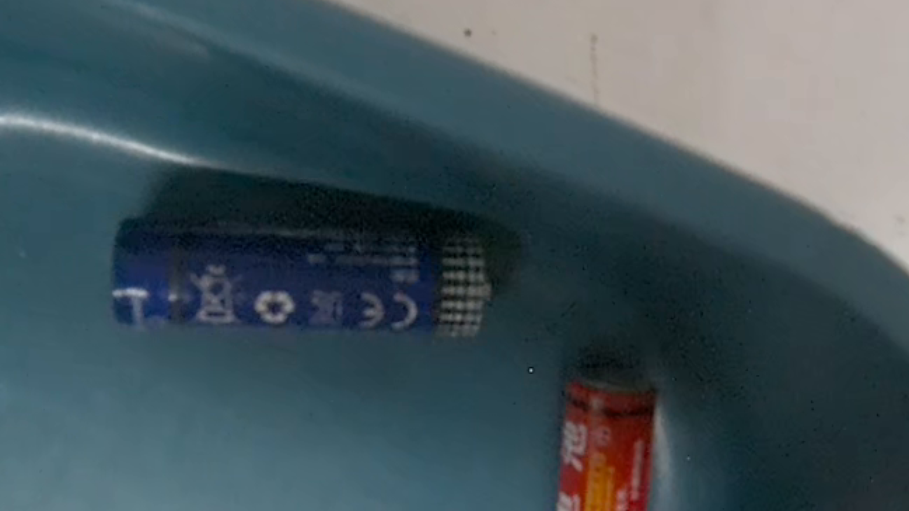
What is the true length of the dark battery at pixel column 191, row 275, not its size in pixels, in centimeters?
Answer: 4.9 centimetres
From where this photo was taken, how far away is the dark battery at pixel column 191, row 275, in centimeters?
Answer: 12.2 centimetres
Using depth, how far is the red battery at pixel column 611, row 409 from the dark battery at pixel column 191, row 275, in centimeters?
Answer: 6.1 centimetres
